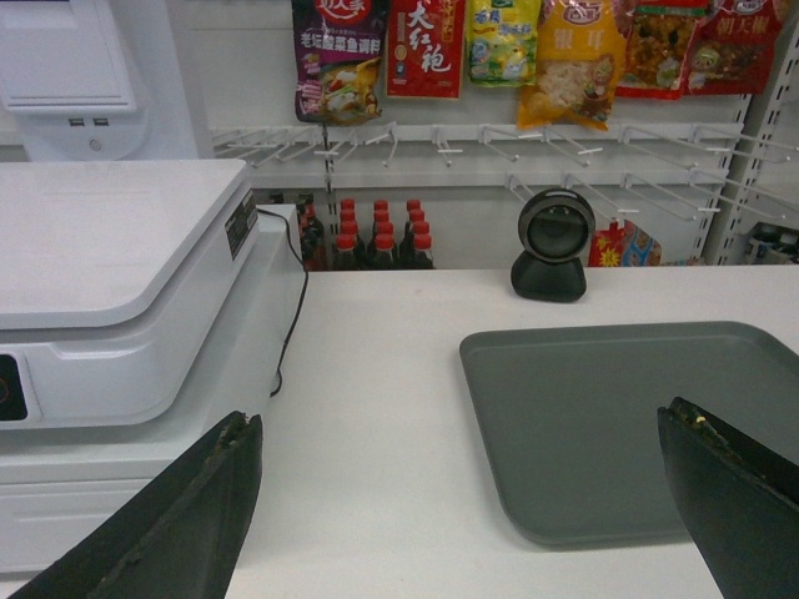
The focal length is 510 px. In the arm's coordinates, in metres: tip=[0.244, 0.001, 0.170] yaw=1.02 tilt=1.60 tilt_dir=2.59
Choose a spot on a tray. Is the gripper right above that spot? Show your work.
Tray: at (589, 477)
Spot straight below the gripper: below the picture
Error right in the picture ≈ 0.133 m
Error up in the picture ≈ 0.202 m
Picture right, in the arm's axes = (cos(yaw), sin(yaw)) = (cos(1.02), sin(1.02)) = (0.523, 0.852)
Picture up, in the arm's axes = (-sin(yaw), cos(yaw)) = (-0.852, 0.523)
Move = error right × picture right + error up × picture up = 0.133 × (0.523, 0.852) + 0.202 × (-0.852, 0.523) = (-0.103, 0.219) m
Target = tip + move = (0.244, 0.001) + (-0.103, 0.219) = (0.141, 0.220) m
Length of the move = √((-0.103)² + 0.219²) = 0.242 m
Lined up (within 0.02 m)? 0.242 ≥ 0.02, so no
